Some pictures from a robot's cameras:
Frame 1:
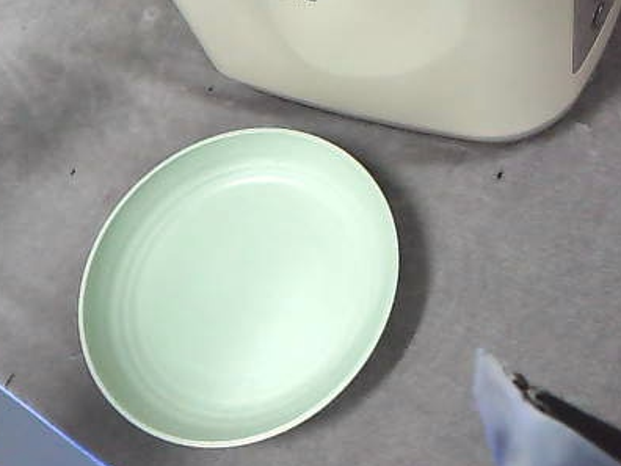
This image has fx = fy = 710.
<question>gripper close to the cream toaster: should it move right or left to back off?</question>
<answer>left</answer>
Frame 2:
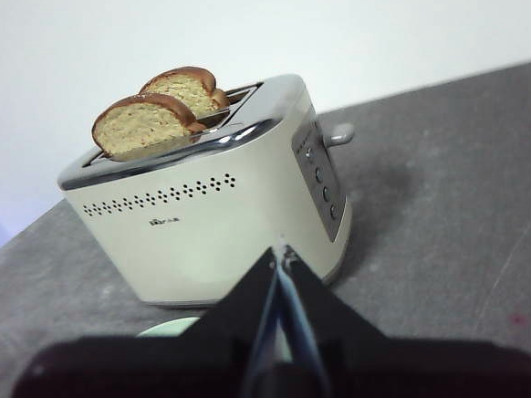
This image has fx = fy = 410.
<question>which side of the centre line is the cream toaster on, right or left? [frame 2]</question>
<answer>left</answer>
